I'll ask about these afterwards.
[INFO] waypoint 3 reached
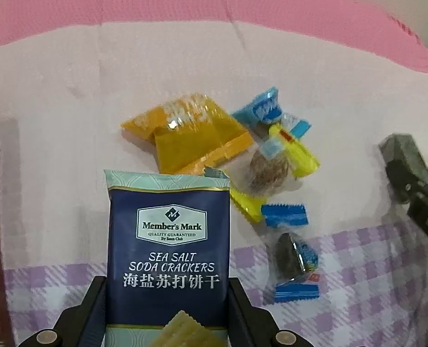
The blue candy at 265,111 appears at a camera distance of 20.4cm.
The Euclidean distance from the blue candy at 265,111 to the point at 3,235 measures 19.9cm.
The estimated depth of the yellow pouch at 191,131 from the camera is 18.5cm.
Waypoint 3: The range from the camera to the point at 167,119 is 18.4cm.
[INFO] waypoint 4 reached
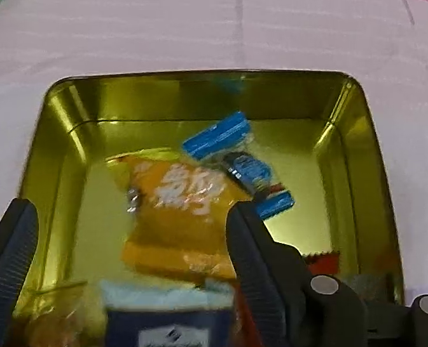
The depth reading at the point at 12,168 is 22.7cm.
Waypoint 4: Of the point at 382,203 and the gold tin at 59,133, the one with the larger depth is the gold tin at 59,133.
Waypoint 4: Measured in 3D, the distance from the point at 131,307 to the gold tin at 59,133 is 11.1cm.
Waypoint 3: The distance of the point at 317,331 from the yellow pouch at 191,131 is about 15.4cm.
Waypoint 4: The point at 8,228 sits 8.4cm from the camera.
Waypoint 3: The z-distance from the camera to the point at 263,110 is 20.4cm.
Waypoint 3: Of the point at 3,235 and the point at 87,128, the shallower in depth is the point at 3,235.
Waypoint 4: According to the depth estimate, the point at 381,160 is 18.2cm from the camera.
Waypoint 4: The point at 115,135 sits 23.7cm from the camera.
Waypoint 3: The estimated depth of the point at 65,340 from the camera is 6.6cm.
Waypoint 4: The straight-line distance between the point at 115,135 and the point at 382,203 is 16.0cm.
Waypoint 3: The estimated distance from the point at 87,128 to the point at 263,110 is 12.6cm.
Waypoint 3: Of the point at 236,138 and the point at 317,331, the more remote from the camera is the point at 236,138.
